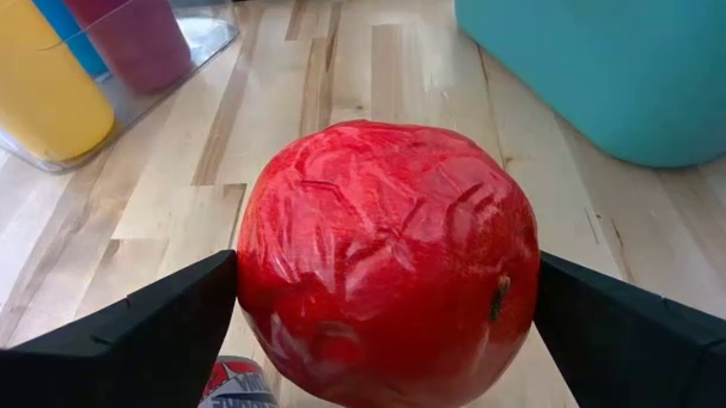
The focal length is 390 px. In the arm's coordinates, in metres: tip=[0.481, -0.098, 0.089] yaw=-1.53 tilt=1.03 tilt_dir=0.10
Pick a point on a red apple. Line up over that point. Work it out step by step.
Red apple: at (389, 253)
Spot straight below the gripper: (382, 263)
Gap right in the picture ≈ 0.002 m
Gap up in the picture ≈ -0.015 m, ignoring height (the point only appears above the landing spot because of the viewpoint)
Picture right, in the arm's axes = (cos(yaw), sin(yaw)) = (cos(-1.53), sin(-1.53)) = (0.041, -0.999)
Picture up, in the arm's axes = (-sin(yaw), cos(yaw)) = (0.999, 0.041)
Move = gap right × picture right + gap up × picture up = 0.002 × (0.041, -0.999) + (-0.015) × (0.999, 0.041) = (-0.015, -0.003) m
New position = tip + move = (0.481, -0.098) + (-0.015, -0.003) = (0.466, -0.101) m
Distance to move = √((-0.015)² + (-0.003)²) = 0.015 m
Lined up already (within 0.02 m)? 0.015 < 0.02, so yes
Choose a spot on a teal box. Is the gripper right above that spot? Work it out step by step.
Teal box: at (610, 42)
Spot straight below the gripper: (382, 263)
Gap right in the picture ≈ 0.130 m
Gap up in the picture ≈ 0.138 m
Picture right, in the arm's axes = (cos(yaw), sin(yaw)) = (cos(-1.53), sin(-1.53)) = (0.041, -0.999)
Picture up, in the arm's axes = (-sin(yaw), cos(yaw)) = (0.999, 0.041)
Move = gap right × picture right + gap up × picture up = 0.130 × (0.041, -0.999) + 0.138 × (0.999, 0.041) = (0.143, -0.124) m
New position = tip + move = (0.481, -0.098) + (0.143, -0.124) = (0.624, -0.222) m
Distance to move = √(0.143² + (-0.124)²) = 0.189 m
Lined up (within 0.02 m)? 0.189 ≥ 0.02, so no
